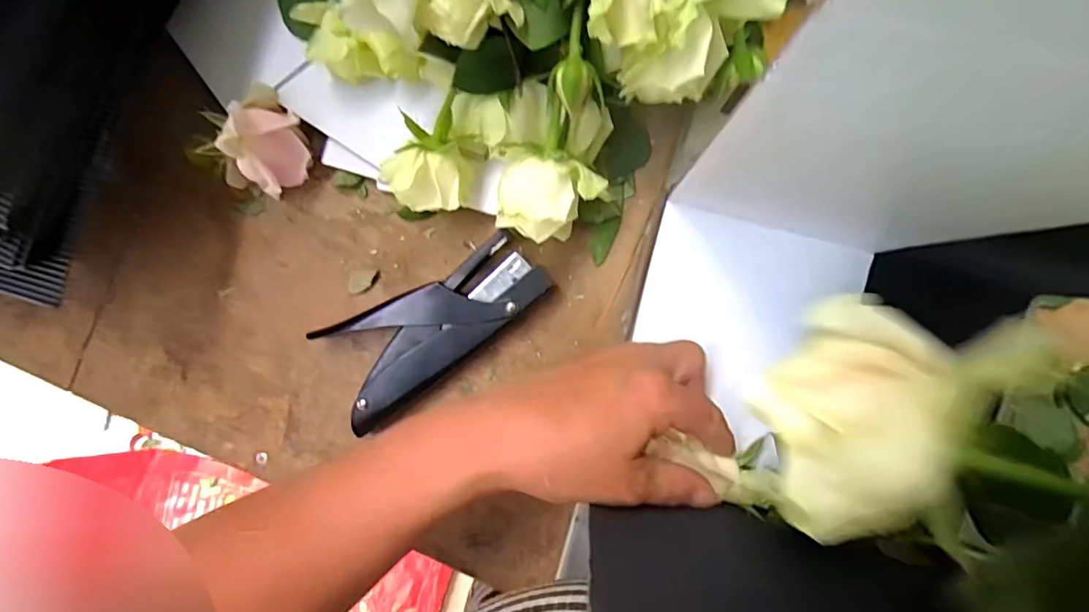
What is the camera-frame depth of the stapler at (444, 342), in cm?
33.6
